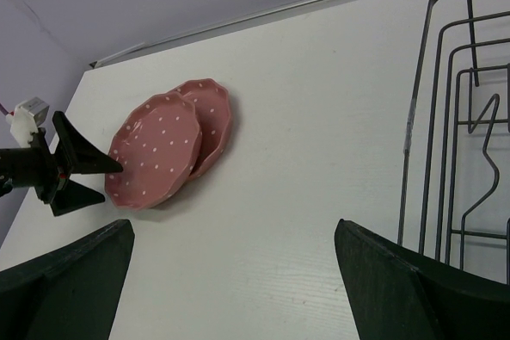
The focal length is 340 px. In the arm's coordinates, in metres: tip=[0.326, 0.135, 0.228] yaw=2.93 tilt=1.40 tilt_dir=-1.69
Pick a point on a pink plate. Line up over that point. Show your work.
Pink plate: pixel (155, 145)
Where the gripper would land: (354, 305)
Offset right in the picture ≈ -0.254 m
Offset up in the picture ≈ 0.255 m
Picture right, in the arm's axes = (cos(yaw), sin(yaw)) = (cos(2.93), sin(2.93)) = (-0.978, 0.210)
Picture up, in the arm's axes = (-sin(yaw), cos(yaw)) = (-0.210, -0.978)
Move = offset right × picture right + offset up × picture up = -0.254 × (-0.978, 0.210) + 0.255 × (-0.210, -0.978) = (0.195, -0.303) m
Goal = tip + move = (0.326, 0.135) + (0.195, -0.303) = (0.521, -0.168) m
Distance to move = √(0.195² + (-0.303)²) = 0.360 m
Already lined up (within 0.02 m)? 0.360 ≥ 0.02, so no
